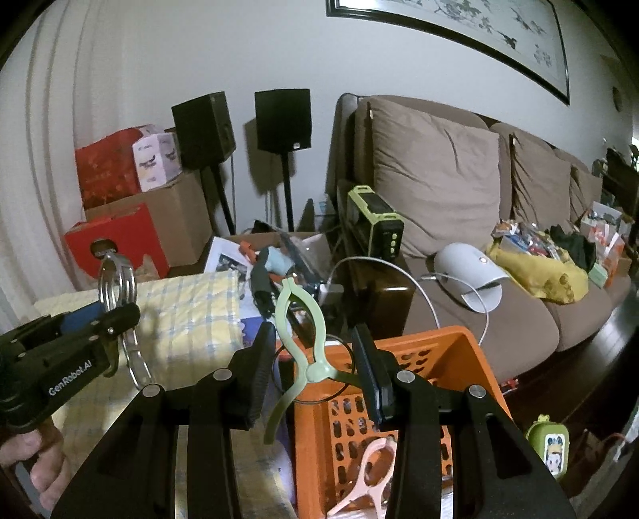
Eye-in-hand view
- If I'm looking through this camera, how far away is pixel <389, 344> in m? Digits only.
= 0.279
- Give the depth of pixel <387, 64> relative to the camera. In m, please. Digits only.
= 0.710
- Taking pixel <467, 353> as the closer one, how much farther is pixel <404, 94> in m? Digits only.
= 0.527
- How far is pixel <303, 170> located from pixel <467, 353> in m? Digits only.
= 0.899
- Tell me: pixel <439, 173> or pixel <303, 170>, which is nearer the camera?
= pixel <439, 173>
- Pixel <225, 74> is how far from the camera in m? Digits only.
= 0.695
